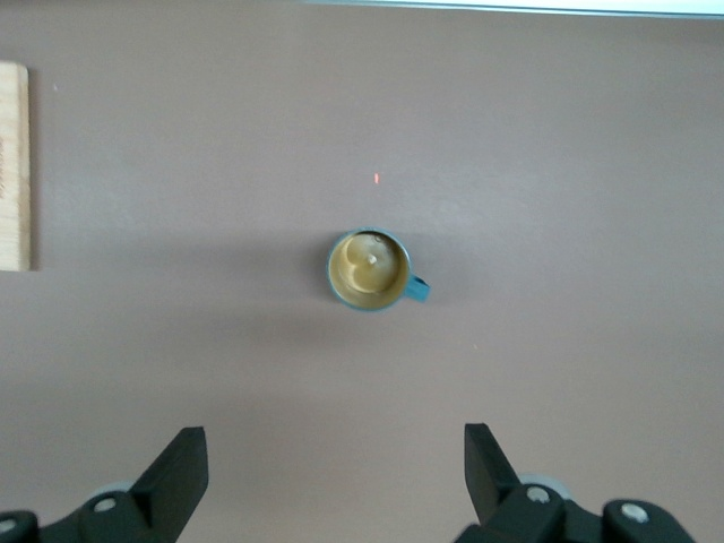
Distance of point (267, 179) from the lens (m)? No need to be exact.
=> 0.51 meters
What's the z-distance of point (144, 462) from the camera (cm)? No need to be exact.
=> 55 centimeters
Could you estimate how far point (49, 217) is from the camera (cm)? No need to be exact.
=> 52 centimeters
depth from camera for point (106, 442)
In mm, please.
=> 545 millimeters
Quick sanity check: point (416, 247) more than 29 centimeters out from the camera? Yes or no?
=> yes
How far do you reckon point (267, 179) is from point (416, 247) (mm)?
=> 190 millimeters
